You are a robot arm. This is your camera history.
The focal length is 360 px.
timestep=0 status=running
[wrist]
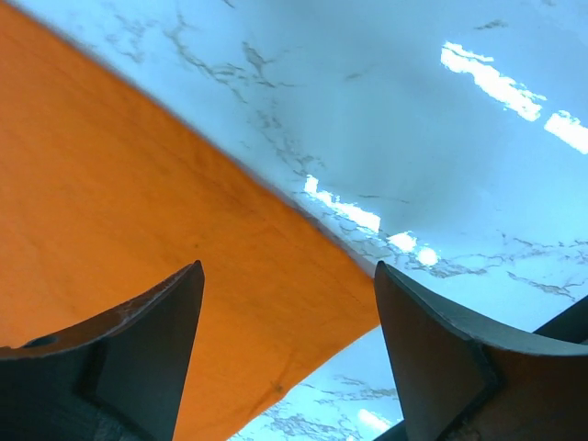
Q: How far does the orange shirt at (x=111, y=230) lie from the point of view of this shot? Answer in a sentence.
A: From the lens, the orange shirt at (x=111, y=230) is about 7.9 inches away.
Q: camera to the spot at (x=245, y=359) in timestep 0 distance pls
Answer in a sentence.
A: The spot at (x=245, y=359) in timestep 0 sits 8.9 inches from the camera.
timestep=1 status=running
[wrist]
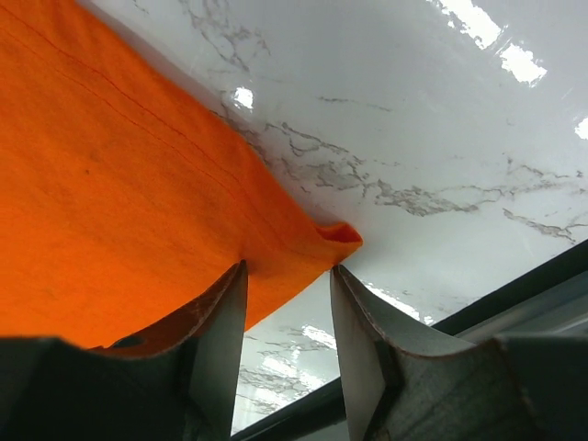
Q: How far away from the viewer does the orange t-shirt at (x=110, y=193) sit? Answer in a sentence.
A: From the viewpoint of this photo, the orange t-shirt at (x=110, y=193) is 5.4 inches away.
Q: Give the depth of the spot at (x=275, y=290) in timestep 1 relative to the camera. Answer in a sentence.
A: In camera coordinates, the spot at (x=275, y=290) in timestep 1 has a depth of 6.3 inches.
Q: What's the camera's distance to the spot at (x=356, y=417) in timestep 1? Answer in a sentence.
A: The spot at (x=356, y=417) in timestep 1 sits 3.5 inches from the camera.
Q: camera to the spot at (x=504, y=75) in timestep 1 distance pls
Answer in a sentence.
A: Measured from the camera, the spot at (x=504, y=75) in timestep 1 is 3.7 inches away.
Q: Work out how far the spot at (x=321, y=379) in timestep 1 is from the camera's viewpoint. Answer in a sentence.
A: The distance from the camera to the spot at (x=321, y=379) in timestep 1 is 8.4 inches.
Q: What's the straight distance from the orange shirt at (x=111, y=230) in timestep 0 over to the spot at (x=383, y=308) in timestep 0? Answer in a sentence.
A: distance from the orange shirt at (x=111, y=230) in timestep 0 to the spot at (x=383, y=308) in timestep 0 is roughly 6.0 inches
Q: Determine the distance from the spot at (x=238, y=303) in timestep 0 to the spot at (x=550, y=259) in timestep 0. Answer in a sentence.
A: A straight line from the spot at (x=238, y=303) in timestep 0 to the spot at (x=550, y=259) in timestep 0 would be 6.0 inches long.
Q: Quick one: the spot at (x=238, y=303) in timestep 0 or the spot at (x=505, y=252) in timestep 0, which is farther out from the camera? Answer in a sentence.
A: Seen from the camera, of the spot at (x=505, y=252) in timestep 0 and the spot at (x=238, y=303) in timestep 0 the further one is the spot at (x=238, y=303) in timestep 0.
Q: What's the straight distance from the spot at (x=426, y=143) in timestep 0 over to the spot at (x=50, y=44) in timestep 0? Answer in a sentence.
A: The real-world distance between the spot at (x=426, y=143) in timestep 0 and the spot at (x=50, y=44) in timestep 0 is approximately 6.5 inches.
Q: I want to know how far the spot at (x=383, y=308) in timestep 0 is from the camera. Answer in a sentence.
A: The camera's distance to the spot at (x=383, y=308) in timestep 0 comes out to 5.4 inches.
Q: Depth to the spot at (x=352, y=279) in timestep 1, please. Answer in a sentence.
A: The camera sees the spot at (x=352, y=279) in timestep 1 at a depth of 4.8 inches.
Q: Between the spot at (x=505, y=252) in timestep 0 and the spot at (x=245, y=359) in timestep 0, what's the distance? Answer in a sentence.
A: The spot at (x=505, y=252) in timestep 0 and the spot at (x=245, y=359) in timestep 0 are 6.3 inches apart.
